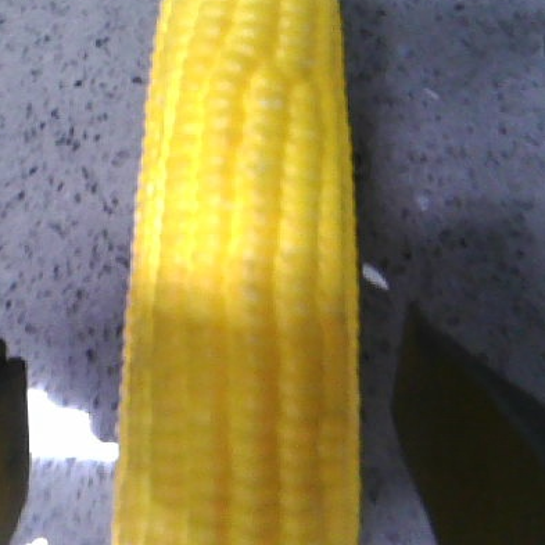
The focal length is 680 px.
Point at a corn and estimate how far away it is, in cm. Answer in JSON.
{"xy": [240, 423], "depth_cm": 12.7}
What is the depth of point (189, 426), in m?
0.130
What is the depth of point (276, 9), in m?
0.143
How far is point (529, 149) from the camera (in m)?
0.178
